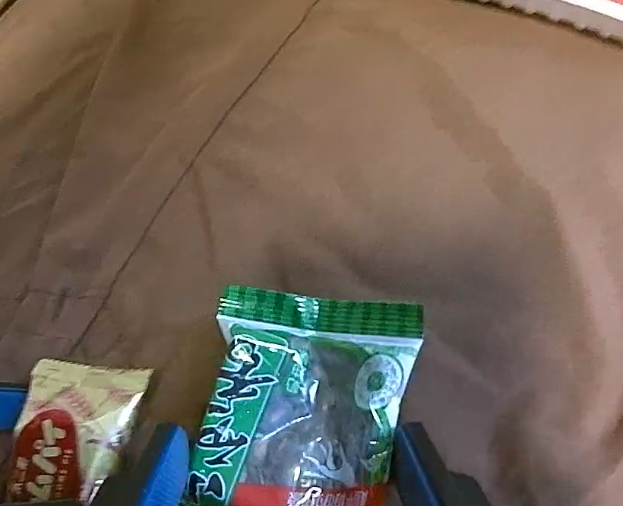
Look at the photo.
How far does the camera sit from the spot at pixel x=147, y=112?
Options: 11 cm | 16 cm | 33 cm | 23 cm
23 cm
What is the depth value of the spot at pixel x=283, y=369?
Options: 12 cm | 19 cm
12 cm
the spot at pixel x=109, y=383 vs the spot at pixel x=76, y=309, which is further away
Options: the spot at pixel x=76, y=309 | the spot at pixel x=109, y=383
the spot at pixel x=76, y=309
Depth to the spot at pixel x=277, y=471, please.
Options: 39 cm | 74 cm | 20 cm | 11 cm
11 cm
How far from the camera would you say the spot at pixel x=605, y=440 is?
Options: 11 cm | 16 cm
11 cm
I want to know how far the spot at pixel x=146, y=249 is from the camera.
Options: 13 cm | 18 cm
18 cm
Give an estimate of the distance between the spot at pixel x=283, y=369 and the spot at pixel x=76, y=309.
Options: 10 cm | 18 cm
10 cm
